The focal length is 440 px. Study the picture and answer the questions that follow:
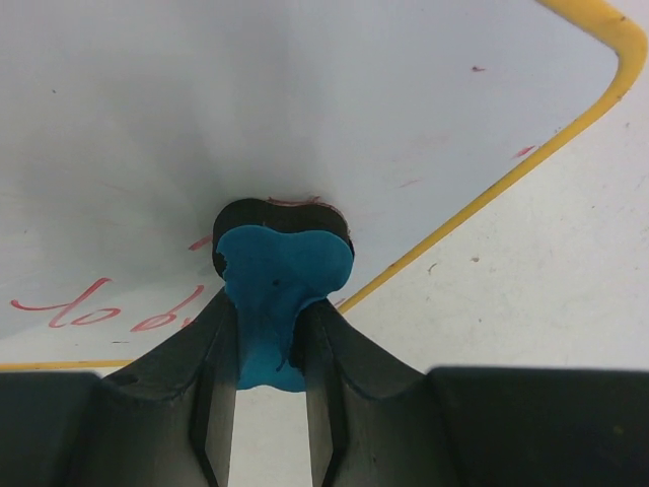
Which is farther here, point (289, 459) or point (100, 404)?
point (289, 459)

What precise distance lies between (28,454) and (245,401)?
0.242 m

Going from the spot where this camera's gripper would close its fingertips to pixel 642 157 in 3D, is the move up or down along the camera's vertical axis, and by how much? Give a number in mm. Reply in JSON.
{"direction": "up", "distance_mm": 72}

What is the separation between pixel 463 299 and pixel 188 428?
0.247 meters

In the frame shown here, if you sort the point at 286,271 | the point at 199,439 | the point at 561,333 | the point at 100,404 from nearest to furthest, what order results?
1. the point at 100,404
2. the point at 199,439
3. the point at 286,271
4. the point at 561,333

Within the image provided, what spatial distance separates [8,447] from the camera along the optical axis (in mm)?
28

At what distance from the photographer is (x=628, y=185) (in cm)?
29.7

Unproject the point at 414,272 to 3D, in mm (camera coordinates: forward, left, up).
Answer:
(265, -52, -17)

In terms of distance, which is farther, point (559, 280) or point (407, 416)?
point (559, 280)

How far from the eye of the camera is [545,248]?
0.955ft

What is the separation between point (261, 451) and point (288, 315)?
184 mm

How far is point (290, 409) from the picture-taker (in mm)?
267

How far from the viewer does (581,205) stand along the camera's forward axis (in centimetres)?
29.0

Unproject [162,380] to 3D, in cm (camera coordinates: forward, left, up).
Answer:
(7.0, 2.7, -2.3)

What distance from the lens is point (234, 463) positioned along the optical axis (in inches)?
10.43

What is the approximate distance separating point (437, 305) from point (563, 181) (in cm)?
10.7

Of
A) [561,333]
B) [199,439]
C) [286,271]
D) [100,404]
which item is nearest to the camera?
[100,404]

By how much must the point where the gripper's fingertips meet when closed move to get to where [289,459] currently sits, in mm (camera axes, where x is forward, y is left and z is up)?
(129, 4, -119)

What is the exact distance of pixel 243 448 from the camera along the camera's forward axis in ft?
0.867

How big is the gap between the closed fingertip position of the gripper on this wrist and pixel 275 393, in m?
0.133

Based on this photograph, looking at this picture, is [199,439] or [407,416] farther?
[199,439]

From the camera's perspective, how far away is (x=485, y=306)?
290 mm

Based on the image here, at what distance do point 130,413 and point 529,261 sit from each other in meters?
0.289

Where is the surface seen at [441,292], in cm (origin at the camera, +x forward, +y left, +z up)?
(27.6, -7.0, -3.0)

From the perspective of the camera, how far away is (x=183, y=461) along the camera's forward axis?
0.057m

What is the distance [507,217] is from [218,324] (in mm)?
219

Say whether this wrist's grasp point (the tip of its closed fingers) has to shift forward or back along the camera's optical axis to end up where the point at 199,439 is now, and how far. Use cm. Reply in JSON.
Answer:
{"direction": "back", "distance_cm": 8.1}
